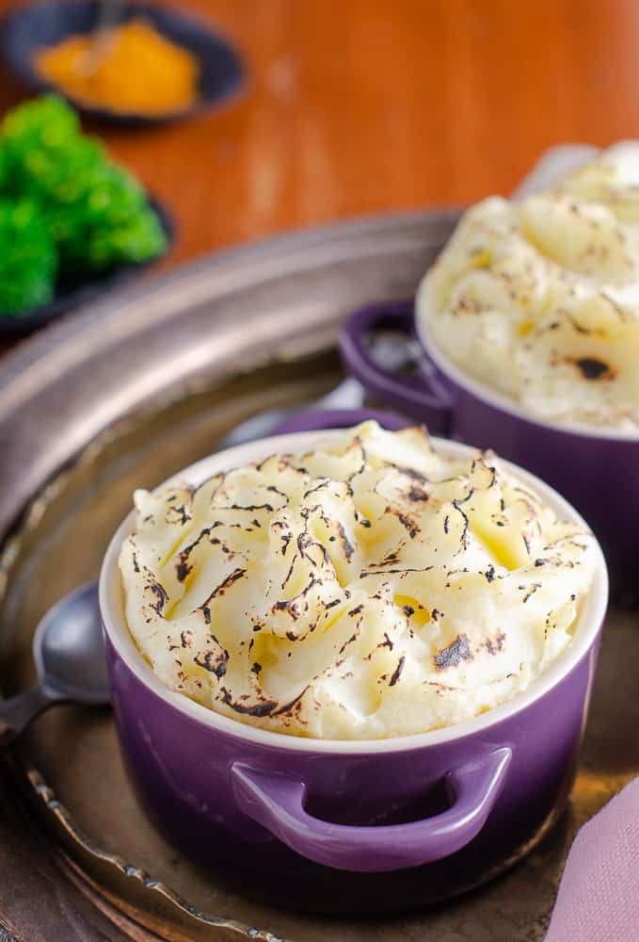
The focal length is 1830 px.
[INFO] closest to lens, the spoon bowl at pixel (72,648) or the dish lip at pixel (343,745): the dish lip
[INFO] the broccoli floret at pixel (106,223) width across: 4 centimeters
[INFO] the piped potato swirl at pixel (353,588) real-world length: 9 centimeters
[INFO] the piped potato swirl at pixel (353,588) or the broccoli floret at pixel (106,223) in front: the piped potato swirl
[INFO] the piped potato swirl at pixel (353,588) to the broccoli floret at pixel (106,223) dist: 30 centimeters
